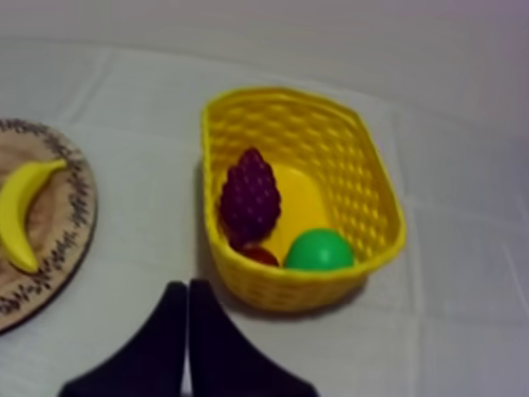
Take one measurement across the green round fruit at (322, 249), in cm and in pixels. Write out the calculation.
Real span ≈ 5.9 cm
Edge pixels: (289, 249), (352, 249)
Apparent span = 352 - 289 = 63 px
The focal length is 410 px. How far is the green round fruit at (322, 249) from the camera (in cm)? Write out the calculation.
Distance from the camera = focal length × real span / apparent span = 410 × 5.9 / 63 = 38.4 cm
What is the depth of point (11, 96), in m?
0.536
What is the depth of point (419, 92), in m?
0.605
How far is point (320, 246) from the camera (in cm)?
35.8
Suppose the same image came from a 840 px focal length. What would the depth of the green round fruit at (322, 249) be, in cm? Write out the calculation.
Distance from the camera = focal length × real span / apparent span = 840 × 5.9 / 63 = 78.7 cm
